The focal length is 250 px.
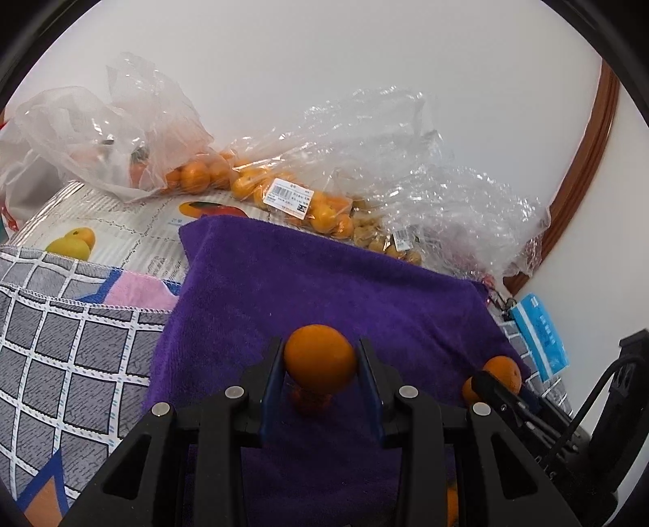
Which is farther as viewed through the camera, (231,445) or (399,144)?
(399,144)

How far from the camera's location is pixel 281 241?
8.28 inches

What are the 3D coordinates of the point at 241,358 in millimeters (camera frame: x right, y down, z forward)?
(-46, 45, 135)

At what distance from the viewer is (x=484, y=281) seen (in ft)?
1.217

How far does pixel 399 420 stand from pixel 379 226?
10.88 inches

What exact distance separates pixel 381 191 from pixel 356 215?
5.1 cm

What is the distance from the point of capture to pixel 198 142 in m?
0.220

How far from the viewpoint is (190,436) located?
62 mm

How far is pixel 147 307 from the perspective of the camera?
14.3 centimetres

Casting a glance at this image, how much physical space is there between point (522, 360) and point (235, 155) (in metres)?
0.442

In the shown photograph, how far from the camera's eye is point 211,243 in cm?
16.5

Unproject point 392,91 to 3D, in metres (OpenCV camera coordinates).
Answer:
(0.083, -0.221, 0.218)

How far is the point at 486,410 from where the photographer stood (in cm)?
6.1

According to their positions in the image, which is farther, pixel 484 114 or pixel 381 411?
pixel 484 114

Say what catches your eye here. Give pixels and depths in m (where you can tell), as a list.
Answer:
- small reddish fruit [310, 399]
- purple towel [325, 284]: 0.228 m
- grey checked cloth [61, 344]

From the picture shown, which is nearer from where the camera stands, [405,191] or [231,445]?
[231,445]

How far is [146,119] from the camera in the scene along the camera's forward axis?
131mm

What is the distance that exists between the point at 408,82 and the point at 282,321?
1.243 feet
